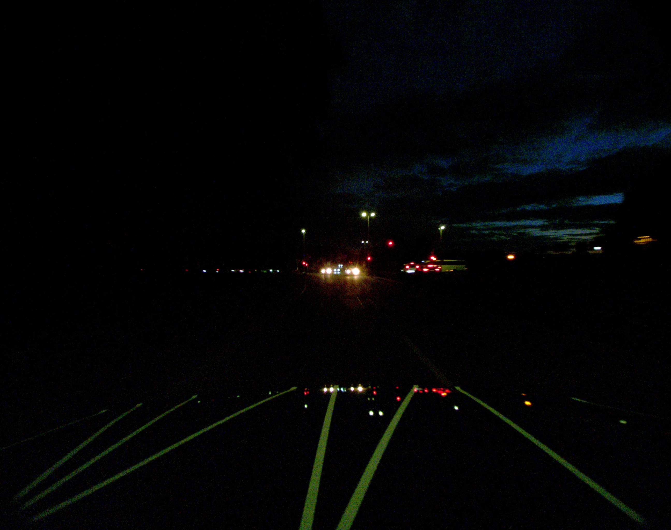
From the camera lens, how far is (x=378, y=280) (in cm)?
2160

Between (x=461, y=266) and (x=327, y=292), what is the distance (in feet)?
196

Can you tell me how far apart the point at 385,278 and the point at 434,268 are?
7.80 meters

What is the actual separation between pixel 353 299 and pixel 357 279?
1349 centimetres

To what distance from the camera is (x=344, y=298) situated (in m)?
11.7

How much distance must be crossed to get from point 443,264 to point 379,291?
57.0 m

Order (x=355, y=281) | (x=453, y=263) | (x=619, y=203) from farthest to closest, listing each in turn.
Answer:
(x=453, y=263)
(x=619, y=203)
(x=355, y=281)

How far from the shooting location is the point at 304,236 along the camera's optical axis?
62822 millimetres

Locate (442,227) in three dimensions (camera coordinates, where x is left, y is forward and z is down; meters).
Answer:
(-26.26, 58.45, -10.05)

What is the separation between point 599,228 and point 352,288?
1594 inches

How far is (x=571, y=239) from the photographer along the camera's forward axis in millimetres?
65680

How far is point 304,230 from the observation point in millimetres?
61895

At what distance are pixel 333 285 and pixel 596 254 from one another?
45378mm

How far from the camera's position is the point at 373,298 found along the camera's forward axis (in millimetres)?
11124

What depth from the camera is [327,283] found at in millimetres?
21184

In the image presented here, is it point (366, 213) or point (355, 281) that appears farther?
point (366, 213)

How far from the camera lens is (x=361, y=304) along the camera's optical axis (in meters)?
9.62

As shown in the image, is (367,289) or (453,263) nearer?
(367,289)

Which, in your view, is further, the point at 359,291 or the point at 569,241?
the point at 569,241

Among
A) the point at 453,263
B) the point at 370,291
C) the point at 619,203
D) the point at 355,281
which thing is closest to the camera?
the point at 370,291

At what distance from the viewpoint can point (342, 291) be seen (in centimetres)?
1507

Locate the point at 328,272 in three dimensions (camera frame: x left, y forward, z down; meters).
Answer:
(1.56, 44.98, 0.85)

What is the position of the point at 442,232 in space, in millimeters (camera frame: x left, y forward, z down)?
(-26275, 58463, -8684)
